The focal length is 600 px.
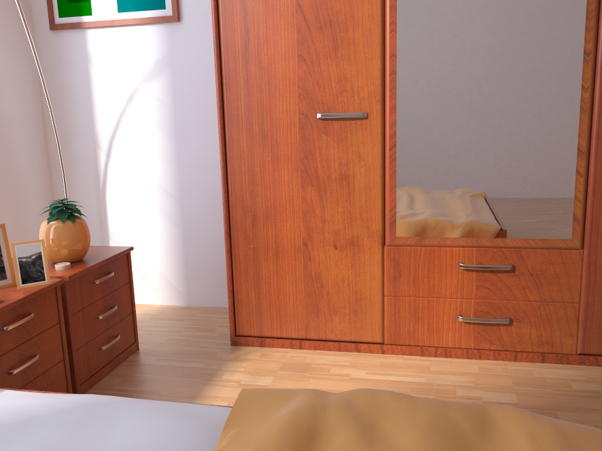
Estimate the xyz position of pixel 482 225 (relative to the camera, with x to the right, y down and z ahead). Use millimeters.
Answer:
(641, -1, 2133)

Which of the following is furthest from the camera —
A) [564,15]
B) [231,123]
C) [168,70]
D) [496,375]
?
[168,70]

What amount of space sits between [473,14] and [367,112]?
47 centimetres

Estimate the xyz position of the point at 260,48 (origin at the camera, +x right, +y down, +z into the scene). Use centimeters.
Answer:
(-15, -64, 219)

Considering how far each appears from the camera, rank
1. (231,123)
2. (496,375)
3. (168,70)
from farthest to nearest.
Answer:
(168,70), (231,123), (496,375)

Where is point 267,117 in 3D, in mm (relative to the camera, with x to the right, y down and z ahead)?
(-124, -397, 2230)

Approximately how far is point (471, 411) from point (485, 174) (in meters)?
1.11

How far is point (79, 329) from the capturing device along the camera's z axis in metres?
2.02

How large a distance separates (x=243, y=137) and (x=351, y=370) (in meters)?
0.95

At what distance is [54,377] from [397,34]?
5.23 ft

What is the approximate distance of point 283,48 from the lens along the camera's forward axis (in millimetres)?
2171

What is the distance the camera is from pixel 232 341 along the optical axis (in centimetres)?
243

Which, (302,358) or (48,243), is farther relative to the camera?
(302,358)

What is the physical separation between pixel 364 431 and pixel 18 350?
3.66ft

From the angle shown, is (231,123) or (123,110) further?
(123,110)

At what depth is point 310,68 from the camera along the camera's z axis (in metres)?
2.16

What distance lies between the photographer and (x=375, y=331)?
2.30 metres

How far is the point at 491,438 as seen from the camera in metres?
1.10

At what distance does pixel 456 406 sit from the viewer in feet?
3.92

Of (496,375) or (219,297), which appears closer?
(496,375)

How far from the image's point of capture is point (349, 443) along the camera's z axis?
1058 millimetres

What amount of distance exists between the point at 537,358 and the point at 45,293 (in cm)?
170

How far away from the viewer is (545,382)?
2.03 metres
